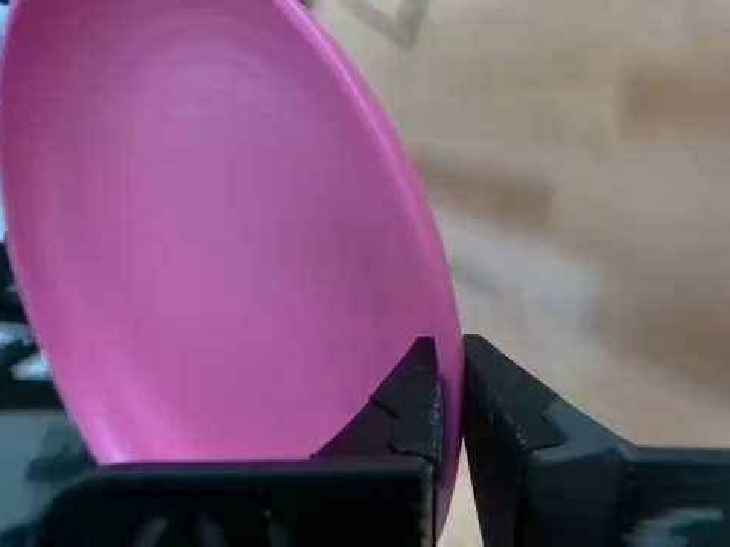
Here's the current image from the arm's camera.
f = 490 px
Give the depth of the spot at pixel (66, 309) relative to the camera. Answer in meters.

0.198

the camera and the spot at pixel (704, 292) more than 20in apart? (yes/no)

No

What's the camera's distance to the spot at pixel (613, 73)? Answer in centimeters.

28.9

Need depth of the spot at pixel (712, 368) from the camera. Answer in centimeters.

22.6

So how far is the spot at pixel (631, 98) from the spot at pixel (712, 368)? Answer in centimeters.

16.0

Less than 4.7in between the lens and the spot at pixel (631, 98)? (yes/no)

No

